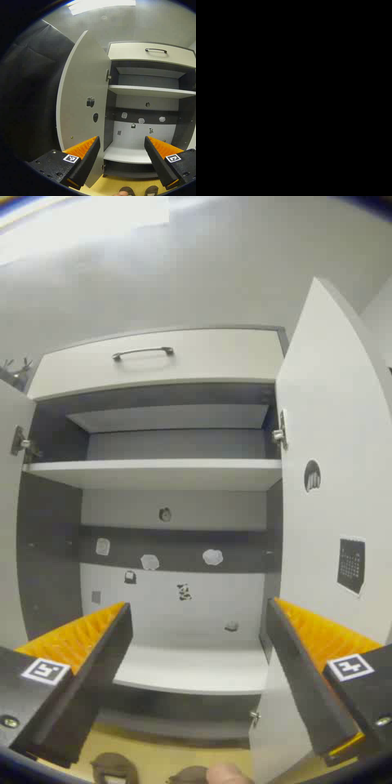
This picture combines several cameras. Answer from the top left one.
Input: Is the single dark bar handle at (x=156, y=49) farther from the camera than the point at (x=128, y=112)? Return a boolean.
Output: false
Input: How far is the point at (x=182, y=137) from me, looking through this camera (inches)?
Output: about 11.9 inches
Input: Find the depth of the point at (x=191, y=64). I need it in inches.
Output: about 9.0 inches
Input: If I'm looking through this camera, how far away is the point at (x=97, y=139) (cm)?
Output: about 14.1 centimetres
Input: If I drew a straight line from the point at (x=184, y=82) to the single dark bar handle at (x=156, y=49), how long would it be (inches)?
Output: about 13.0 inches
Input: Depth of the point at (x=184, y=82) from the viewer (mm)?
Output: about 357 millimetres
